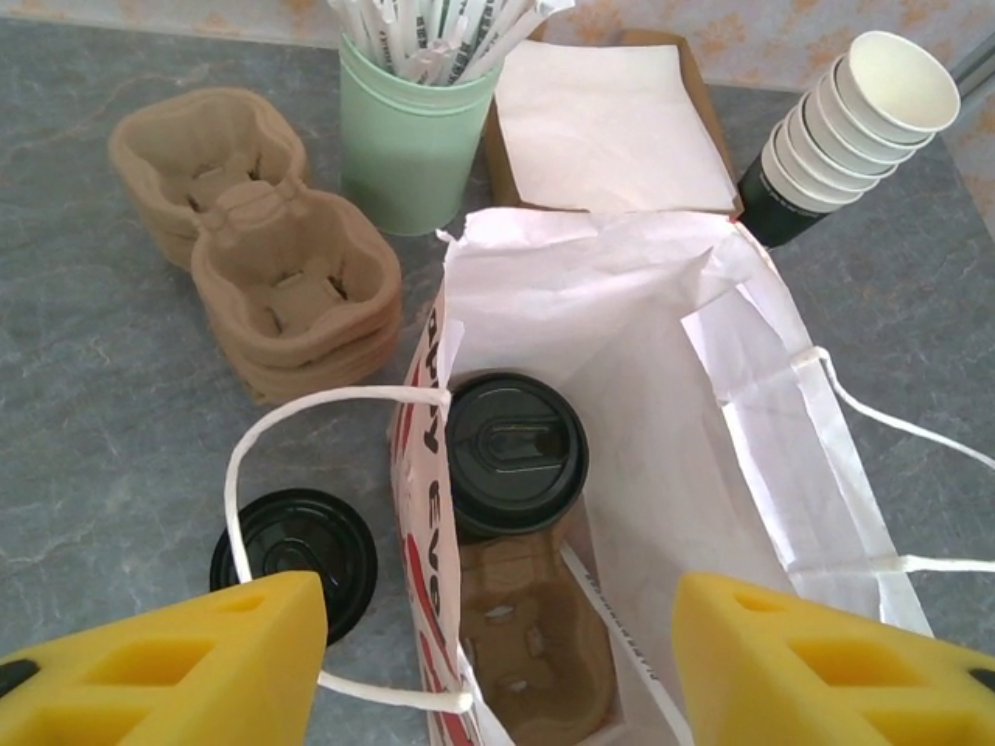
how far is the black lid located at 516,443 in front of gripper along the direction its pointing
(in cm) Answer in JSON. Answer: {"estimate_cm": 20.5}
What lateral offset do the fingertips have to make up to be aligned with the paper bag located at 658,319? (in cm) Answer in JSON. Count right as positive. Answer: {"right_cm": 7.5}
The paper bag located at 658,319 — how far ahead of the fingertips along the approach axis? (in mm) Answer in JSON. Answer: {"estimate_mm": 201}
